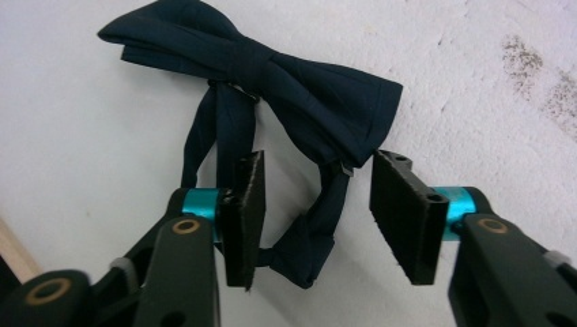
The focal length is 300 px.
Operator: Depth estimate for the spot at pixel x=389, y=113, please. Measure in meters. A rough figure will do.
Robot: Maybe 0.10 m.
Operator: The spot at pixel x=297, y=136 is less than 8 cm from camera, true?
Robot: nope
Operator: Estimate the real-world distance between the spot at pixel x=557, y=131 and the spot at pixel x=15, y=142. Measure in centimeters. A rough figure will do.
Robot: About 25 cm apart.
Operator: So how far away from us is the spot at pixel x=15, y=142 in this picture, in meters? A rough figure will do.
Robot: 0.14 m or so.
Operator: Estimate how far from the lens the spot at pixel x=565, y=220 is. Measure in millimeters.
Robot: I'd say 118 mm.
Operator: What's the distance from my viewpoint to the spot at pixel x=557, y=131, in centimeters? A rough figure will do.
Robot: Around 13 cm.
